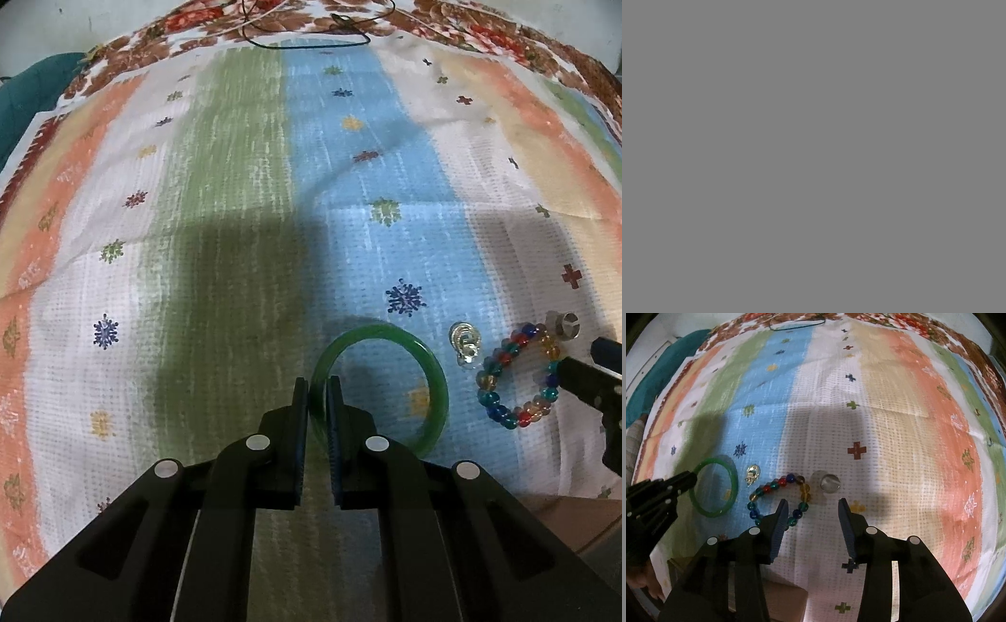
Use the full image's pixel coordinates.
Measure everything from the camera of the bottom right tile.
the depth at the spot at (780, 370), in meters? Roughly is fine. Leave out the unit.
0.21
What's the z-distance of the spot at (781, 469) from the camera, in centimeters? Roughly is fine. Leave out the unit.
15
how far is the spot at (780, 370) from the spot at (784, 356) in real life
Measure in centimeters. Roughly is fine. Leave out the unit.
5
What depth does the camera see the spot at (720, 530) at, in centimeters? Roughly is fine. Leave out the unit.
14
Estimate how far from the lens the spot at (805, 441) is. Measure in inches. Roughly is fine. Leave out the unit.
6
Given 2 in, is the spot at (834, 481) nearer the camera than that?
no
